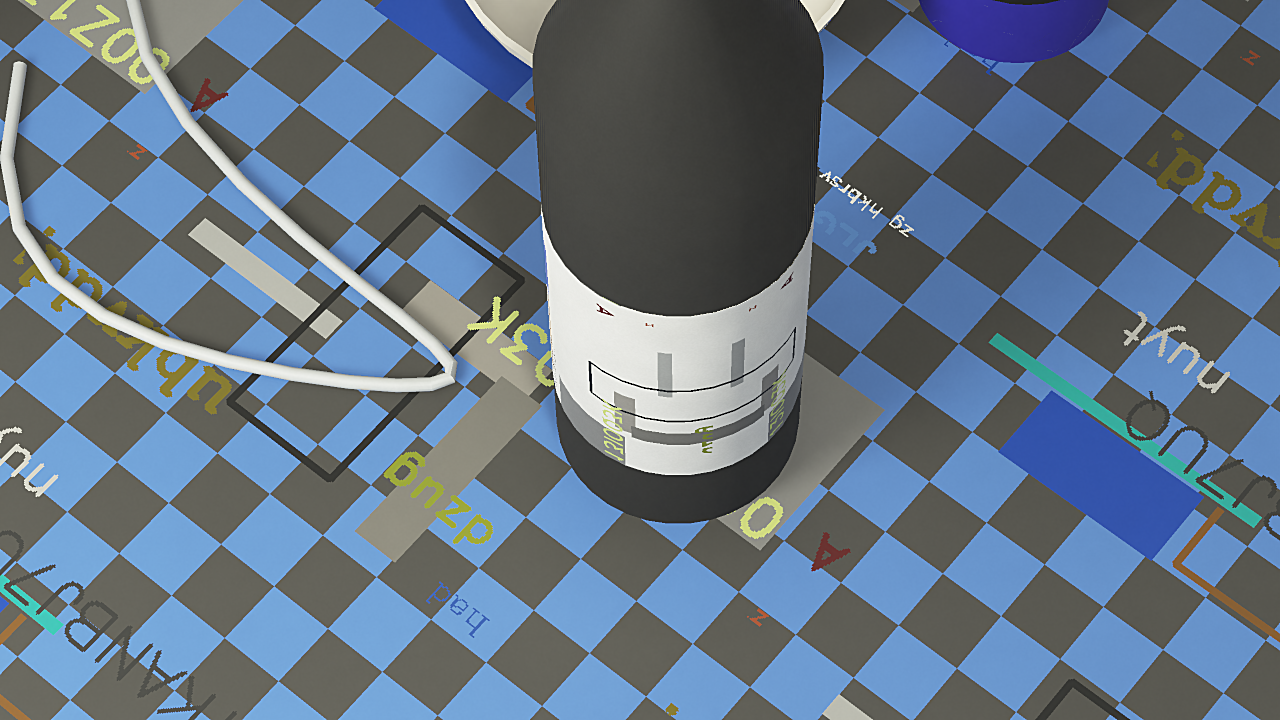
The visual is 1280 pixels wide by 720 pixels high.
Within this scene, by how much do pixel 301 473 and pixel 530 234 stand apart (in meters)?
0.13

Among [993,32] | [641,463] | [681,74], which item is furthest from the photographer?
[993,32]

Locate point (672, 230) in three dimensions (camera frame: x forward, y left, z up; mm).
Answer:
(1009, -10, 39)

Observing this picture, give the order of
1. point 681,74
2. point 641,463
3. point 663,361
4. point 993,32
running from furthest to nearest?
point 993,32, point 641,463, point 663,361, point 681,74

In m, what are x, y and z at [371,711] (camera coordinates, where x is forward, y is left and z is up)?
(1.162, 0.093, -0.122)

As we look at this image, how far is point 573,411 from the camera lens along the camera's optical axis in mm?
1157

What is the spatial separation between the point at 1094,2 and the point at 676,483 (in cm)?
26.0

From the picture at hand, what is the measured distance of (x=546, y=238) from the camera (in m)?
1.08

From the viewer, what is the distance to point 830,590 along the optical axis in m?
1.18

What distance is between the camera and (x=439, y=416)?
1215 mm

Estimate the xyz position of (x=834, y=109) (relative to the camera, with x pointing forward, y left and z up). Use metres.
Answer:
(1.274, -0.074, 0.095)

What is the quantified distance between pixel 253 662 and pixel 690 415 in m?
0.18

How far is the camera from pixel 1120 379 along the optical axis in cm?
121.9

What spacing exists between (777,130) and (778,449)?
0.710ft

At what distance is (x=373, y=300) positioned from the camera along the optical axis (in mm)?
1233

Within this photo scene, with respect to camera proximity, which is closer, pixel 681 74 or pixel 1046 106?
pixel 681 74

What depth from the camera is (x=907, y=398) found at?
47.89 inches

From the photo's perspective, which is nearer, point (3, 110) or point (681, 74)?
point (681, 74)

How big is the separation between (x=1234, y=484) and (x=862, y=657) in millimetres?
150

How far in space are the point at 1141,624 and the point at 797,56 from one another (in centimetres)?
28.8

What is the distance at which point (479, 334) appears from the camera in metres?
1.23

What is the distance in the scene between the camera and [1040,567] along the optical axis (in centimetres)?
118.5

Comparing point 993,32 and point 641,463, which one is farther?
point 993,32
